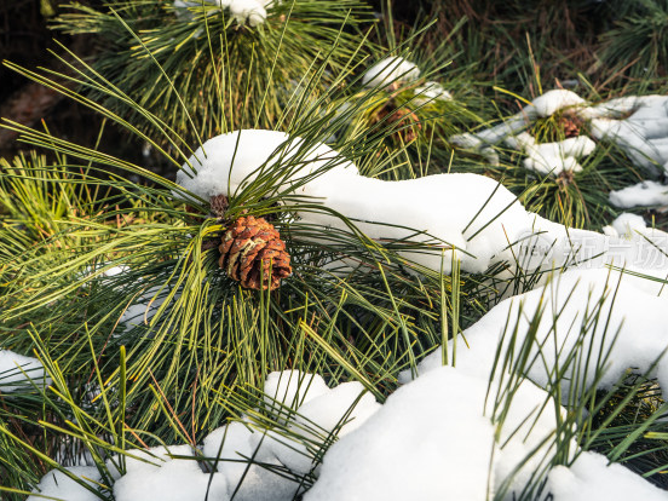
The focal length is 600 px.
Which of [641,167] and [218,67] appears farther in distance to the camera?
[641,167]

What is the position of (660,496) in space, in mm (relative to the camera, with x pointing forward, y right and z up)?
(299, 158, -120)

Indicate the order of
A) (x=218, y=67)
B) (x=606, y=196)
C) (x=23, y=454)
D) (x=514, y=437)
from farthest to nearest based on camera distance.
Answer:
(x=606, y=196)
(x=218, y=67)
(x=23, y=454)
(x=514, y=437)

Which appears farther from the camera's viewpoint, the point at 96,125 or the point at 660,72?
the point at 96,125

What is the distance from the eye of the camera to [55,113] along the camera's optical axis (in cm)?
174

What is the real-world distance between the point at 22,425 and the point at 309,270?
1.18 feet

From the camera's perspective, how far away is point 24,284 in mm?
601

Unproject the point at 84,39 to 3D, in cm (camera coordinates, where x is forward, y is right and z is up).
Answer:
(143, -61, 52)

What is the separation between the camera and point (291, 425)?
1.26 feet

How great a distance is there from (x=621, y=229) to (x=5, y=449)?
931 mm

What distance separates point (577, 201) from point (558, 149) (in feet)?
0.33

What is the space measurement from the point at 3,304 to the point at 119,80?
482 mm

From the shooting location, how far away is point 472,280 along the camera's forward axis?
0.56m

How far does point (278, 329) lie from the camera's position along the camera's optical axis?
1.78 feet

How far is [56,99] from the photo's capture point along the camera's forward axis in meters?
1.54

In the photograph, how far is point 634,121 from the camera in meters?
1.16

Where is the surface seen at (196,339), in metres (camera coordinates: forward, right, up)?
(0.51, -0.12, -0.08)

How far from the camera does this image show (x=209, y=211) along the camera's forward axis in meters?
0.56

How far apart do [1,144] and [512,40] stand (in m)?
1.42

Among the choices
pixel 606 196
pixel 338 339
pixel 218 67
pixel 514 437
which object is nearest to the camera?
pixel 514 437

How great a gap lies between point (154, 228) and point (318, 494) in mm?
311

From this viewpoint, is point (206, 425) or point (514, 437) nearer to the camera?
point (514, 437)

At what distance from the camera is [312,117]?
23.9 inches
